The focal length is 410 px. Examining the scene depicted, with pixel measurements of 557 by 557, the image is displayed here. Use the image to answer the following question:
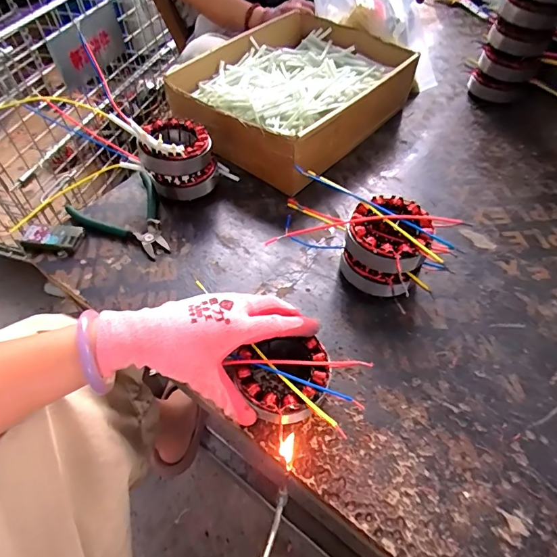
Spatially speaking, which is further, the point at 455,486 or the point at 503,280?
the point at 503,280

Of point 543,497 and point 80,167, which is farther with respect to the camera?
point 80,167

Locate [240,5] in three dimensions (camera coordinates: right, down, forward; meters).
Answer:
(-0.088, -0.638, 0.952)

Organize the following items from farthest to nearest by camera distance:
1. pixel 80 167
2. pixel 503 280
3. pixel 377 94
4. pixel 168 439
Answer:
pixel 80 167 > pixel 168 439 > pixel 377 94 > pixel 503 280

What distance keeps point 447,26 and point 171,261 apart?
0.837 metres

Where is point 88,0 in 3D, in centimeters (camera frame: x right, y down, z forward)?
(-54.7, -80.2, 116.9)

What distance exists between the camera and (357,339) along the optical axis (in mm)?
418

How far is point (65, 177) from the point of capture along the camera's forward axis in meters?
1.001

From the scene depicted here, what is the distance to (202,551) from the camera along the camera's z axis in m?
0.771

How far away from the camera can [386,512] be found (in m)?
0.322

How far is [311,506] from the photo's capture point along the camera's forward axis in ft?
2.585

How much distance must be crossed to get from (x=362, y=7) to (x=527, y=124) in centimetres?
33.0

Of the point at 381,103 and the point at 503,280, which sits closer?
the point at 503,280

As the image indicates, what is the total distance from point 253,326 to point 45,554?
0.805 ft

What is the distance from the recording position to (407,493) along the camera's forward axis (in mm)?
331

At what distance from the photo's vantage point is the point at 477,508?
0.325 m

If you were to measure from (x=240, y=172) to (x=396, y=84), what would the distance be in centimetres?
26.0

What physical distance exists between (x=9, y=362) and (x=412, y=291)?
0.387m

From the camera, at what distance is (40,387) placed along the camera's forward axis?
0.307 m

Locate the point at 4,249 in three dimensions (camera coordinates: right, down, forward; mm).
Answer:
(-756, -79, 1108)

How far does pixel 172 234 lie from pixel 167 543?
2.049 ft

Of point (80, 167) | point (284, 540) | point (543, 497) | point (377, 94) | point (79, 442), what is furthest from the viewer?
point (80, 167)

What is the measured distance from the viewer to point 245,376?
358mm
